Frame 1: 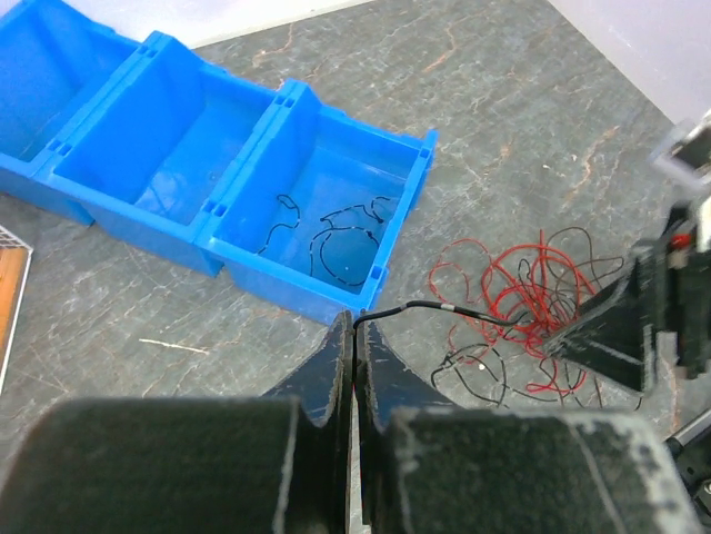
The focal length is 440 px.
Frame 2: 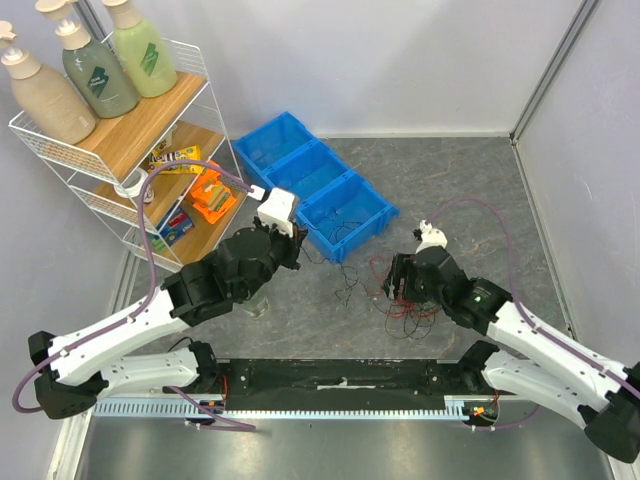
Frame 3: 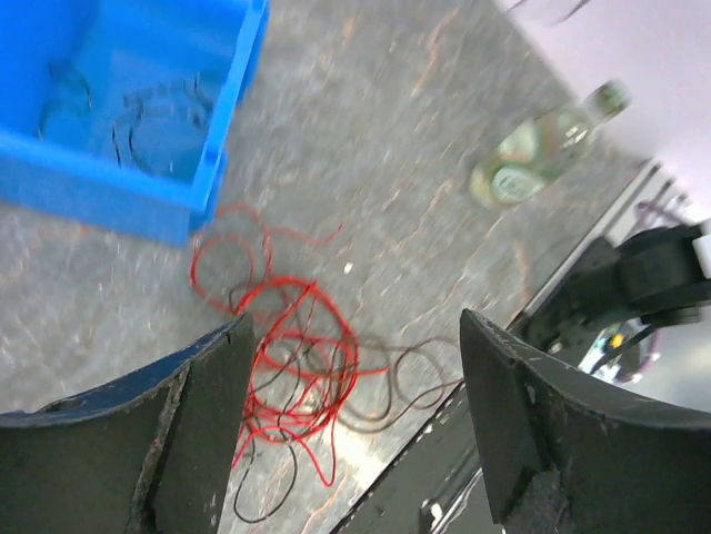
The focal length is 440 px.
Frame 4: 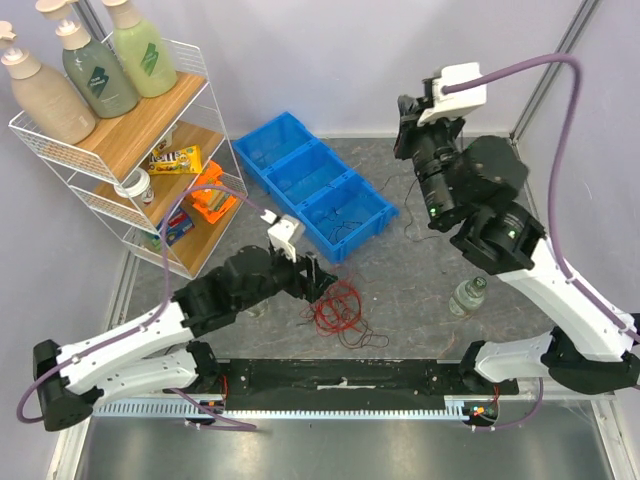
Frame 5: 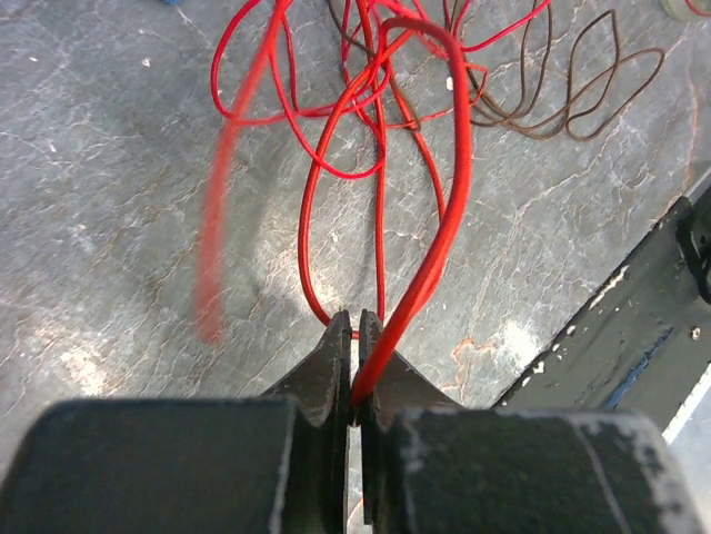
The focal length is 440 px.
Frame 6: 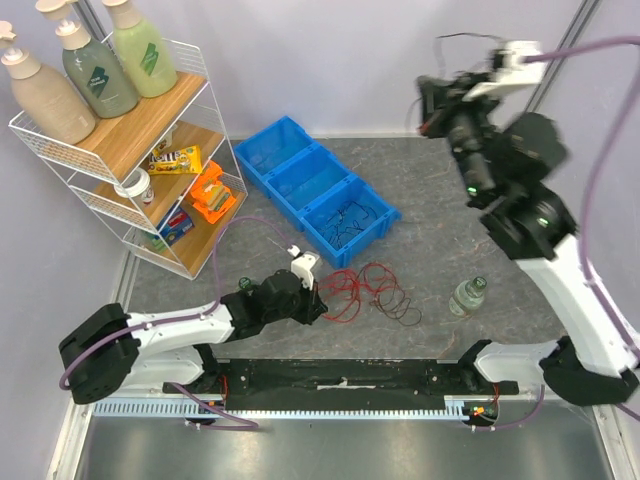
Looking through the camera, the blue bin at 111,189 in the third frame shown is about 25.6 centimeters away.
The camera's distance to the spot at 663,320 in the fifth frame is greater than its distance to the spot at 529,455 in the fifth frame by 25.6 centimeters.
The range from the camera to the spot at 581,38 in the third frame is 61.1 centimeters.
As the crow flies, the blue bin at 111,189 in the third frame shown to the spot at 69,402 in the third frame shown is 21.4 centimeters.
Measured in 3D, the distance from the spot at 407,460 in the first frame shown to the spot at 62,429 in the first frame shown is 2.6 centimeters.
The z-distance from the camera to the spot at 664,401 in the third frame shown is 50.0 centimeters.
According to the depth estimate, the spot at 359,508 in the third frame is 33.9 centimeters from the camera.
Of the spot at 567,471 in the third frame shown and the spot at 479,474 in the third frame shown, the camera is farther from the spot at 479,474 in the third frame shown.
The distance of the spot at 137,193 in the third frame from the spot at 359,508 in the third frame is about 27.9 centimeters.
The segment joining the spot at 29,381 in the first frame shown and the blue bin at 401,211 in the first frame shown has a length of 37.5 centimeters.
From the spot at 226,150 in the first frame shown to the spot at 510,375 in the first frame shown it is 41.1 centimeters.
